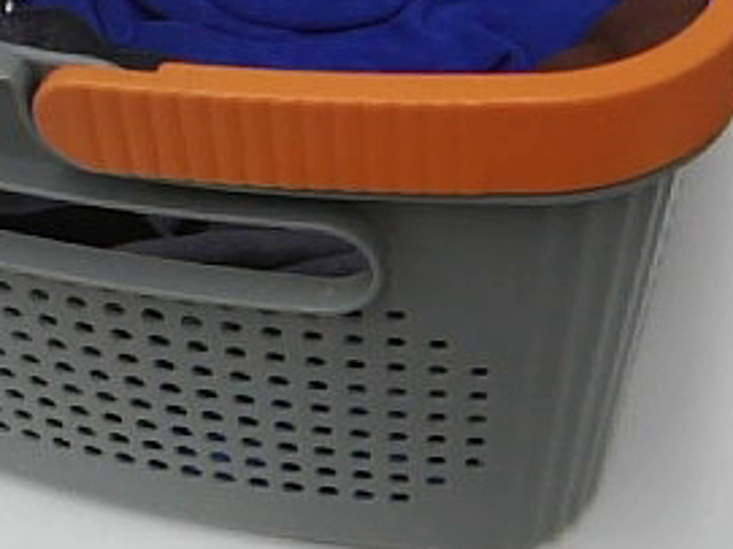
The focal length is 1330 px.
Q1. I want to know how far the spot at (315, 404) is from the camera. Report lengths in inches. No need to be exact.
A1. It's roughly 14 inches from the lens.

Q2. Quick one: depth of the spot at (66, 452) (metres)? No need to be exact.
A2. I'd say 0.40 metres.

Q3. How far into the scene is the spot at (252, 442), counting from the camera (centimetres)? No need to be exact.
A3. It's roughly 37 centimetres from the lens.

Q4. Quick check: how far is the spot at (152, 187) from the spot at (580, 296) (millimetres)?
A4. roughly 100 millimetres

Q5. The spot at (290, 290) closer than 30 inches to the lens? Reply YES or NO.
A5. YES

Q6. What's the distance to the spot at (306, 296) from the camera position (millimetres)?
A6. Maybe 307 millimetres.

